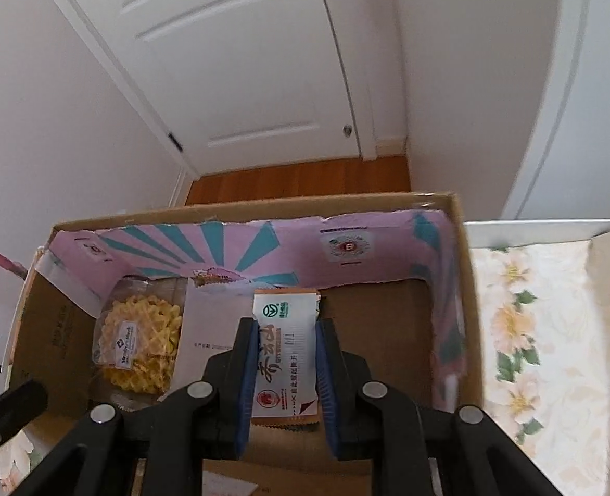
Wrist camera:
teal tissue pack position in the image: not in view
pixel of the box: <466, 310>
